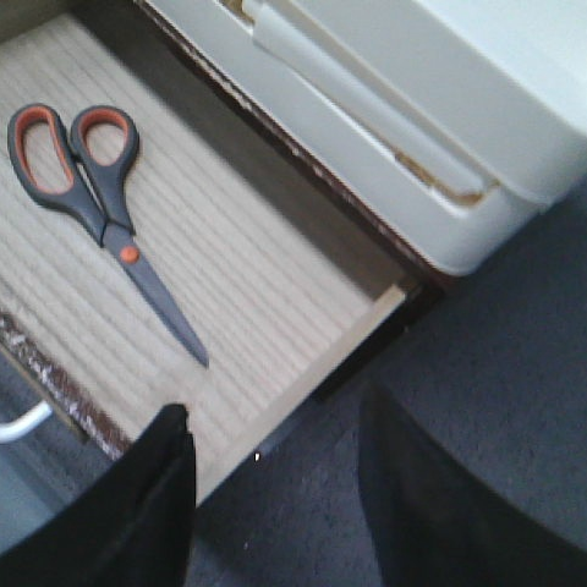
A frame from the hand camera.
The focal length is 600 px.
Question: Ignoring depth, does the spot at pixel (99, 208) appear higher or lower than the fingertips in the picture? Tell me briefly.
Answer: The spot at pixel (99, 208) is higher in the picture.

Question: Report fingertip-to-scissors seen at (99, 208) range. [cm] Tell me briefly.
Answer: My estimate: 27.1cm.

